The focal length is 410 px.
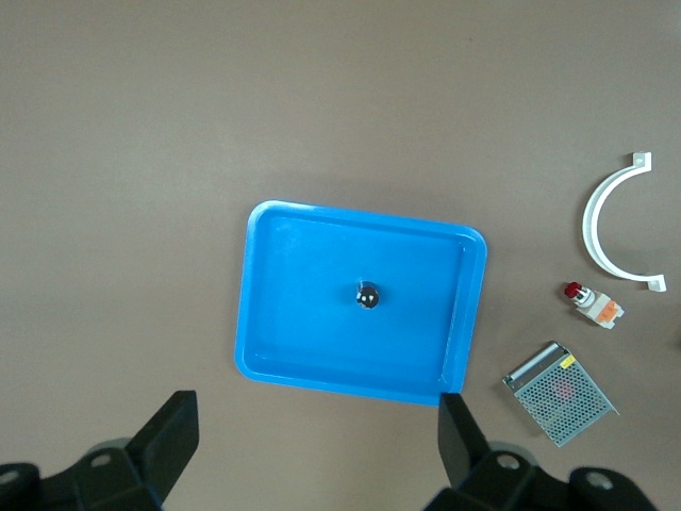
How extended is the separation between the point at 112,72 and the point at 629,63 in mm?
724

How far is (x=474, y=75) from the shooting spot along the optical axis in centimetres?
57.2

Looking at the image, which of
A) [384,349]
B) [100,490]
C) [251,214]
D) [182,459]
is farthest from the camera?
[384,349]

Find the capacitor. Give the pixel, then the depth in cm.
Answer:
(368, 296), 55.6 cm

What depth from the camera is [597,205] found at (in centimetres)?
57.2

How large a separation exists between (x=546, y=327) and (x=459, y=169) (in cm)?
27.0

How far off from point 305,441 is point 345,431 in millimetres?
64

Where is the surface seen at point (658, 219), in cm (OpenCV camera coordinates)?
(45.5, -5.8, 59.2)

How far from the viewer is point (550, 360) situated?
591 mm

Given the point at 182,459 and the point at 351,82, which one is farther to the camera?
the point at 351,82

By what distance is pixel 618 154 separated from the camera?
58.1 cm

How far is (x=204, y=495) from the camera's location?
66.2 cm

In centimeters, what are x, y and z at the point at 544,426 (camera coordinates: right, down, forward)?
(29.1, 24.2, 59.5)

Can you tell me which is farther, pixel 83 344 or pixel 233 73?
pixel 83 344

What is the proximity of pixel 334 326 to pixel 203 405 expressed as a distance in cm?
24.3

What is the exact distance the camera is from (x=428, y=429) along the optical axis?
25.15 inches

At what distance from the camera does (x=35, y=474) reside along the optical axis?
0.102 metres

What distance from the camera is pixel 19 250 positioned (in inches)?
24.26
